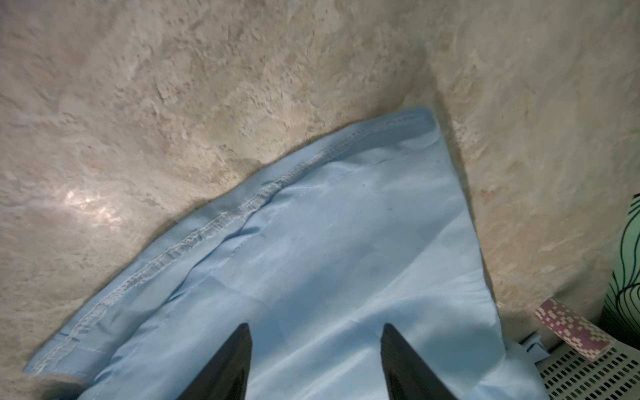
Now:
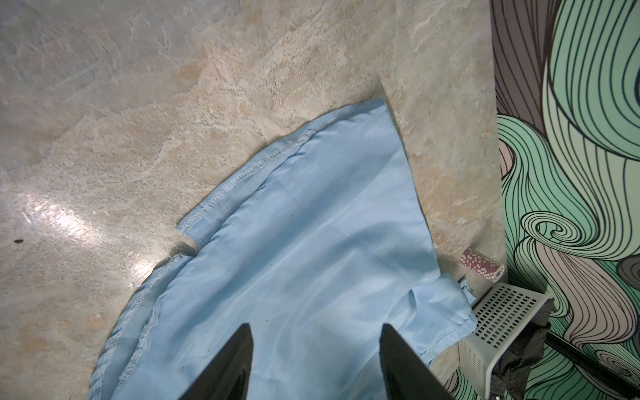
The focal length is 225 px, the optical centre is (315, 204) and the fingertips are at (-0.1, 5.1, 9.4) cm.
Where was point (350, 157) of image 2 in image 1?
[357, 226]
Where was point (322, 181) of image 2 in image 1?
[301, 268]
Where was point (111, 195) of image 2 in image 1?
out of view
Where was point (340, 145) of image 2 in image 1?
[334, 206]
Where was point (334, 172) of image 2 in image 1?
[324, 252]
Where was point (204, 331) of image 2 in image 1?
out of view
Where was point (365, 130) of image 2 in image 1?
[386, 180]
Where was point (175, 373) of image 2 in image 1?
out of view
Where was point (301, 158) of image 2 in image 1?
[253, 237]
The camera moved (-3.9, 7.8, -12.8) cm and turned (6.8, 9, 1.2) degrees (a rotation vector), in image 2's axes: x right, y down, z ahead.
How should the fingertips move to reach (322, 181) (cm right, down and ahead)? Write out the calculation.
Same point in image 1: (301, 268)
Lens distortion: small
Corrected for the turn = (301, 268) rotated by (-6.8, -9, -1.2) degrees = (265, 301)
Parallax in y = 301 − 181 = 120 px
Pixels from centre = 301 − 204 = 97 px
Depth = (focal length × move down − pixels from centre × move ahead) / parallax = (225 × 7.8 − 97 × (-12.8)) / 120 = (1755 − (-1241.6)) / 120 = 2996.6 / 120 = 25.0 cm
Right of the camera ≈ 0.8 cm
Down from the camera ≈ -2.4 cm
From the fingertips = (right, down, depth) − fingertips = (0.8, -2.4, 25.0) − (-0.1, 5.1, 9.4) = (0.9, -7.5, 15.6) cm
Between the fingers? no
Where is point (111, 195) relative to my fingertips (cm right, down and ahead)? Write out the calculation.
Same point in image 1: out of view, so can't triangulate
Depth ≈ 18.2 cm
Right of the camera = (x − centre x) × depth / focal length = (111 − 315) × 18.2 / 225 = -16.5 cm
Down from the camera = (y − centre y) × depth / focal length = (195 − 204) × 18.2 / 225 = -0.7 cm
From the fingertips = (right, down, depth) − fingertips = (-16.5, -0.7, 18.2) − (-0.1, 5.1, 9.4) = (-16.4, -5.8, 8.8) cm
Between the fingers? no
